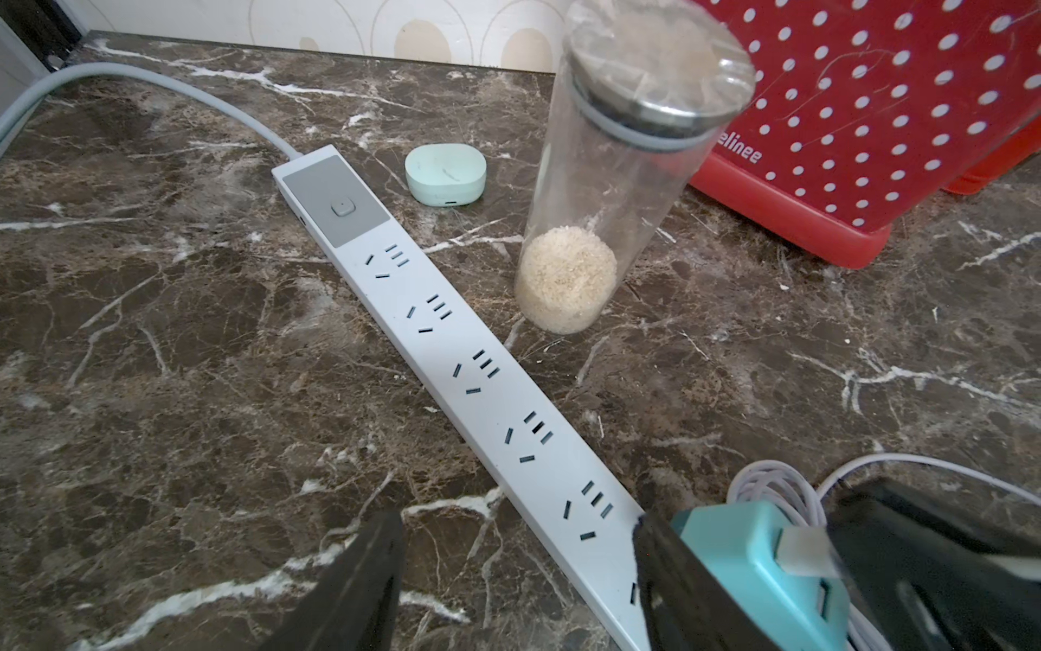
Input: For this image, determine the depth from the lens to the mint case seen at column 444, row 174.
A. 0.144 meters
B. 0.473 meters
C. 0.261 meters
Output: C. 0.261 meters
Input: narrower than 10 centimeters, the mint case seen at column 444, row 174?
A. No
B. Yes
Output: B. Yes
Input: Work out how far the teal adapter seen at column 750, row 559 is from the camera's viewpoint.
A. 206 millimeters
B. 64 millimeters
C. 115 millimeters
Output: C. 115 millimeters
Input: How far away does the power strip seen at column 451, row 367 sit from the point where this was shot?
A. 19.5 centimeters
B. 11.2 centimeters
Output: A. 19.5 centimeters
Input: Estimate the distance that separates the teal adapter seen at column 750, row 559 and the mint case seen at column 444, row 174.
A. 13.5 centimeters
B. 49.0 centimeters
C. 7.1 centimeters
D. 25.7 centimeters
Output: D. 25.7 centimeters
